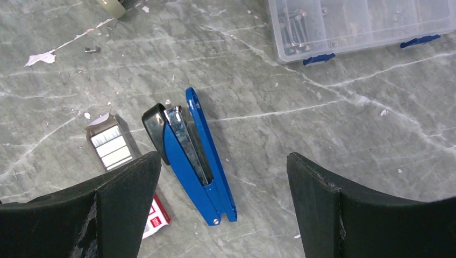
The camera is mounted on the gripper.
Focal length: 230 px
Operator: Which side would I find the stapler located at [183, 142] on relative to my fingers, left or right?
A) left
B) right
Robot: A)
Operator: What forward distance along the approach axis separates the fingertips from the stapler located at [183, 142]?
A) 12 centimeters
B) 7 centimeters
Robot: B)
